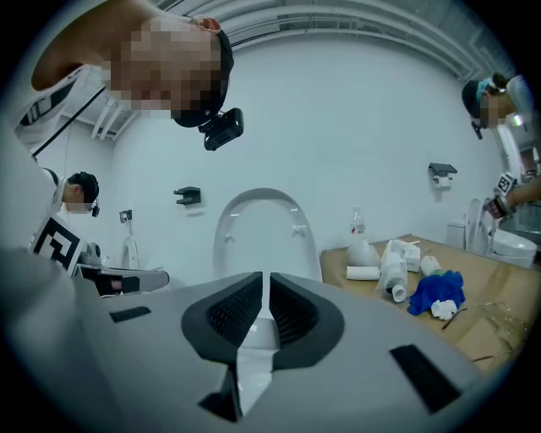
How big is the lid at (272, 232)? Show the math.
True size ≈ 34.6 cm
Endpoints: (215, 231), (312, 234)
Size in the image = √((312 − 215)² + (234 − 231)²) = 97 px
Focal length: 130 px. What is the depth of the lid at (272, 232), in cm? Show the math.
Depth = focal length × true size / size in the image = 130 × 34.6 / 97 = 46.4 cm
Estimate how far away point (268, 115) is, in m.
0.687
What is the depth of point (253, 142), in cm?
71.0
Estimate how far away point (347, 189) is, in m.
0.598
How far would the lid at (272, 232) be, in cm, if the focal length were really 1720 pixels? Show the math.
Depth = focal length × true size / size in the image = 1720 × 34.6 / 97 = 613.5 cm
